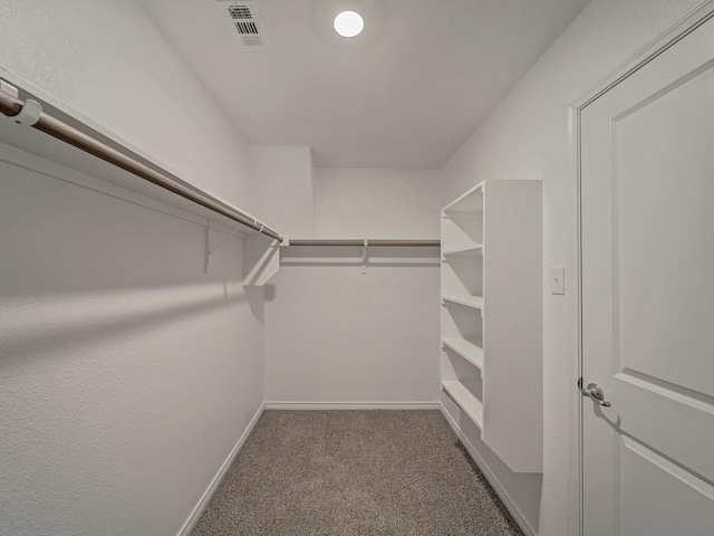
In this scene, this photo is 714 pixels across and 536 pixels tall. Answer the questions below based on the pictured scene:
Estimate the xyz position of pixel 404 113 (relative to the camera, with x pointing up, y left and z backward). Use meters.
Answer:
(1.02, -0.31, -1.86)

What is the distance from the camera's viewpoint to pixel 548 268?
1.33 meters

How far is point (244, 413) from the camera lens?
2.21 m

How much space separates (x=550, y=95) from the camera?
1306 millimetres

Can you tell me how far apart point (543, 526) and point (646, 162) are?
1605mm

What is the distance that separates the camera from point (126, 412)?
101 cm

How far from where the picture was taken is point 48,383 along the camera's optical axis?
76cm

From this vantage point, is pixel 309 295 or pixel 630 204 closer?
pixel 630 204

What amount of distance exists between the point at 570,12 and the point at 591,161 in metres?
0.62

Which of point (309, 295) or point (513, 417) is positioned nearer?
point (513, 417)

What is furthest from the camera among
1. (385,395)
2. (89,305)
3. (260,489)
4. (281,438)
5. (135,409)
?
(385,395)

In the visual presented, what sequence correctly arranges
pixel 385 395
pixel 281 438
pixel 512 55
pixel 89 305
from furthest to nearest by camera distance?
1. pixel 385 395
2. pixel 281 438
3. pixel 512 55
4. pixel 89 305

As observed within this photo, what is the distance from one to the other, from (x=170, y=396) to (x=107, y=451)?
34 cm

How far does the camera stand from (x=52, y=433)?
0.77m

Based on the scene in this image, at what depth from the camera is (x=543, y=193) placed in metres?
1.36

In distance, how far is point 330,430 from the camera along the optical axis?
2350mm

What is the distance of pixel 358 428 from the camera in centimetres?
239

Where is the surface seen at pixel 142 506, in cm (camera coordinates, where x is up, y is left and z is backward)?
(-91, 82, -108)

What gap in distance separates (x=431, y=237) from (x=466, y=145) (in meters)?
0.92

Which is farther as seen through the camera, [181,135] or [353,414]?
[353,414]

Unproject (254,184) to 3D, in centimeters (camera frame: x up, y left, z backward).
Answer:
(72, 89, -245)

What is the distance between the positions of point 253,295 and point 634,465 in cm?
241

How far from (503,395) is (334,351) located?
66.8 inches
